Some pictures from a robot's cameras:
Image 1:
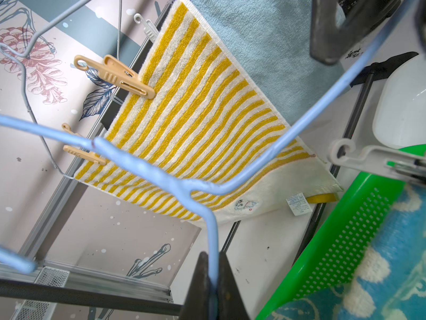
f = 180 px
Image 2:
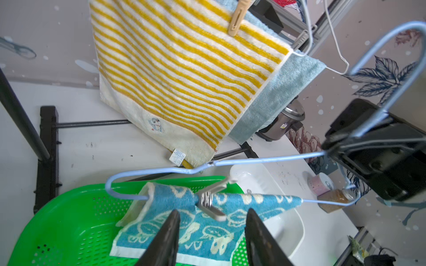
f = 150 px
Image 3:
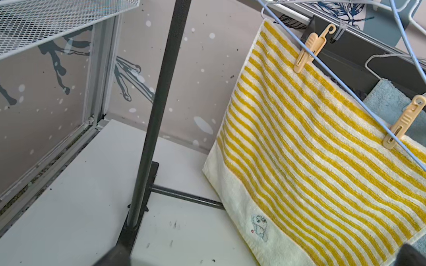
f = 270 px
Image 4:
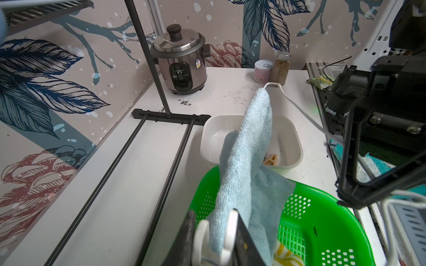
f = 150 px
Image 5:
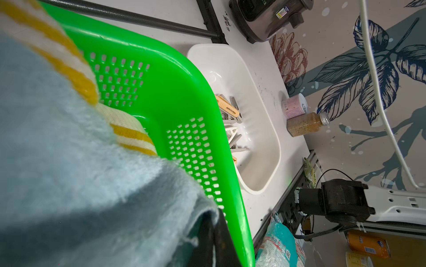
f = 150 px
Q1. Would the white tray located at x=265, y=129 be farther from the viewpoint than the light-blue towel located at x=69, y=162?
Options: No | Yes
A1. Yes

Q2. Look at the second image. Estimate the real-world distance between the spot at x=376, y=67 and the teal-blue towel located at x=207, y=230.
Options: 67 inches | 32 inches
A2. 32 inches

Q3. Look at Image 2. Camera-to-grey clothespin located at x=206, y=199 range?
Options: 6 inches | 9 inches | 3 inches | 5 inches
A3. 6 inches

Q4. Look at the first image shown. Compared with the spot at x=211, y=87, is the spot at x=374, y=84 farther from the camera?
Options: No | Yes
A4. Yes

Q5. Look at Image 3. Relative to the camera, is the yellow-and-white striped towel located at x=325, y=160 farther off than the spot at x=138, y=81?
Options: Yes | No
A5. No

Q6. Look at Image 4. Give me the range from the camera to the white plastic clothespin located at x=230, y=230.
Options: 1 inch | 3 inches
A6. 3 inches

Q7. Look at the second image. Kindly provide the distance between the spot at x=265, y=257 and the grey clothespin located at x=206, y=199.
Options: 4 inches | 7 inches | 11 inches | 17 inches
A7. 4 inches

